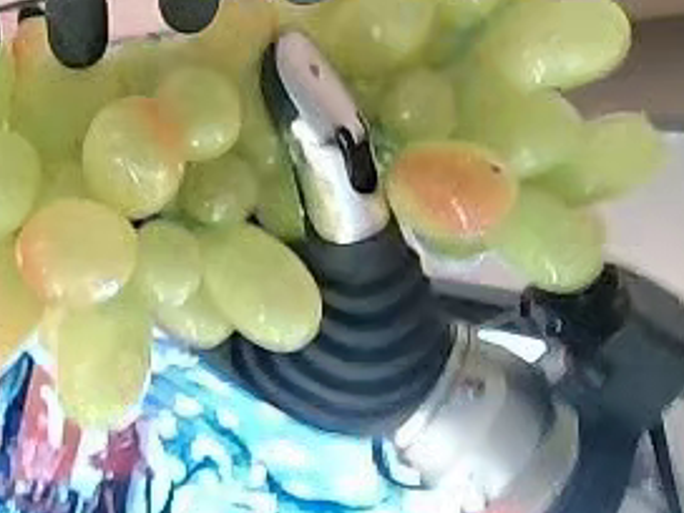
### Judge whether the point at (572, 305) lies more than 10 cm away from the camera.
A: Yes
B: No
A

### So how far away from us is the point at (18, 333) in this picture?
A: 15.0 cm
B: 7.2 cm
A

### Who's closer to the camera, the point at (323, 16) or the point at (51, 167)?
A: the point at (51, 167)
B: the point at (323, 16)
A

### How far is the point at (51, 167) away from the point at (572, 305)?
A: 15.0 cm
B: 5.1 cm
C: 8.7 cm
A

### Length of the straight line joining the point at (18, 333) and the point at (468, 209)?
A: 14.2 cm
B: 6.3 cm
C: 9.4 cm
C

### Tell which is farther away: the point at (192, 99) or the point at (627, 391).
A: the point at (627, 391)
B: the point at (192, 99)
A

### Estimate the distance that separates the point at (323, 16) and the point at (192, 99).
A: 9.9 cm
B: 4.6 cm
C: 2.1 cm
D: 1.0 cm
B

